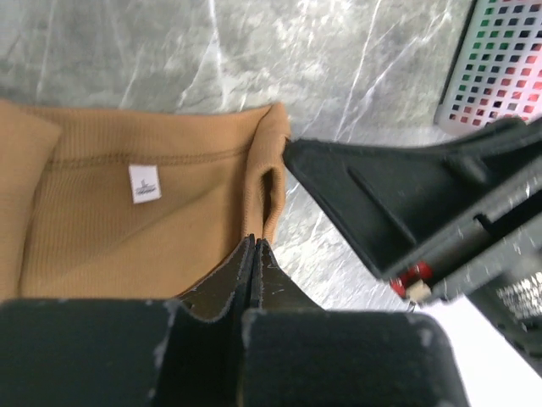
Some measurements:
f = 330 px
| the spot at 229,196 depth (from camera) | 19 cm |
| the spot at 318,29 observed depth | 20 cm |
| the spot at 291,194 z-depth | 24 cm |
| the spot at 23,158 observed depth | 10 cm |
